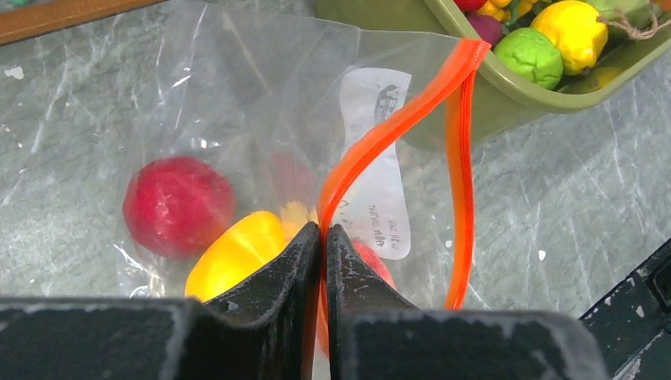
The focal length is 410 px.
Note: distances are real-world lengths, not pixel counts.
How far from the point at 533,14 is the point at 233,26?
0.330 meters

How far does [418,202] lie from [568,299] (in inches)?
7.33

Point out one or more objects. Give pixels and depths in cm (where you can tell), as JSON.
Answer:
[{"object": "red toy fruit", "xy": [176, 205], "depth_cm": 28.4}, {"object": "thin red-orange zipper strip", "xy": [394, 121]}, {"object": "yellow toy fruit", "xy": [238, 251], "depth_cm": 27.4}]

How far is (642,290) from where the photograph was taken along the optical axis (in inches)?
17.15

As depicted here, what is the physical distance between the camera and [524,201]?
1.395ft

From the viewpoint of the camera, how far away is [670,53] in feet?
1.791

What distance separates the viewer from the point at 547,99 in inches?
9.60

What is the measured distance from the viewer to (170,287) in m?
0.318

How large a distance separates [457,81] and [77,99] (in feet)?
1.054

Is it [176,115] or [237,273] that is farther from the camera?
[176,115]

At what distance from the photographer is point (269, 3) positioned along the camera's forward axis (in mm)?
402

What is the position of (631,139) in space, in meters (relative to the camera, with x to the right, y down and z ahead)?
(0.360, -0.061, 0.487)

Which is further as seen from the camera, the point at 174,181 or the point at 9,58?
the point at 9,58

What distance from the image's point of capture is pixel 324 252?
0.406ft

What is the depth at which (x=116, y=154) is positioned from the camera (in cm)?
33.2

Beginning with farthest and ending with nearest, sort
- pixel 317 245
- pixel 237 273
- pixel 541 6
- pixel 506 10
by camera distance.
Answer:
pixel 541 6, pixel 506 10, pixel 237 273, pixel 317 245

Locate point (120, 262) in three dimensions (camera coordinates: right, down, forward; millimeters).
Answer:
(-165, 56, 315)

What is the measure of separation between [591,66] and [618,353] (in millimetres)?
285
